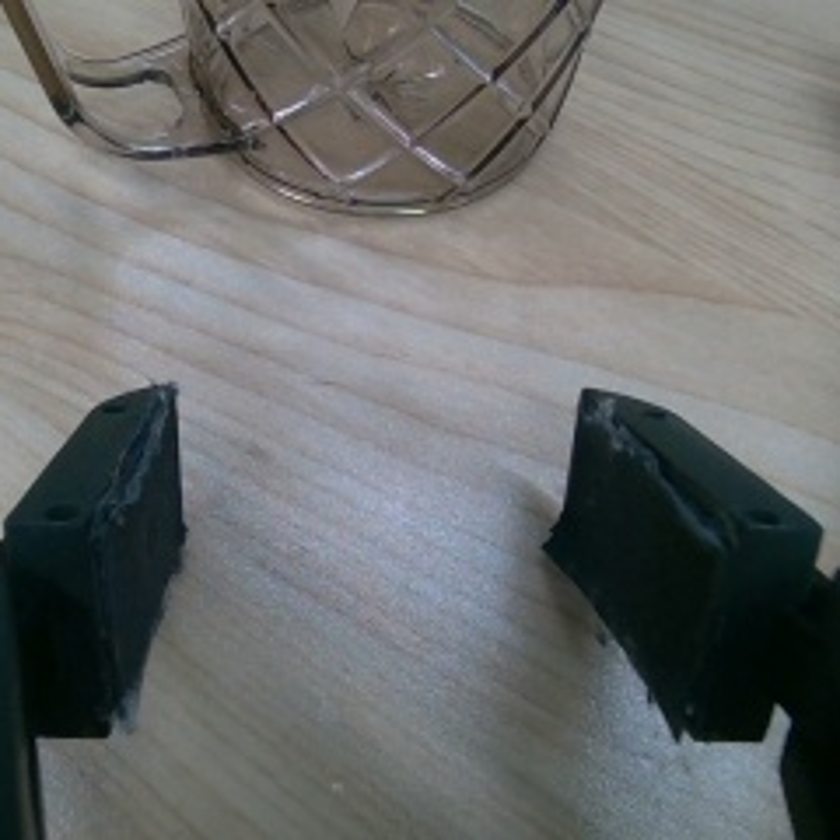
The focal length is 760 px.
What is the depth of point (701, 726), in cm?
7.0
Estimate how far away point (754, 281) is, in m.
0.131
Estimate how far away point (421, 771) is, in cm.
9.3
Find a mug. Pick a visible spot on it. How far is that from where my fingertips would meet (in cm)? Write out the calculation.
Where the fingertips would meet: pixel (373, 464), depth ≈ 11.2 cm
Mug: pixel (379, 99), depth ≈ 11.4 cm
Ahead = object depth − fingertip depth = 11.4 − 11.2 = 0.2 cm
Right of the fingertips ≈ 0.1 cm
Down from the fingertips ≈ -5.4 cm
Distance = √(ahead² + right² + down²) = √(0.2² + 0.1² + (-5.4)²) = 5.4 cm
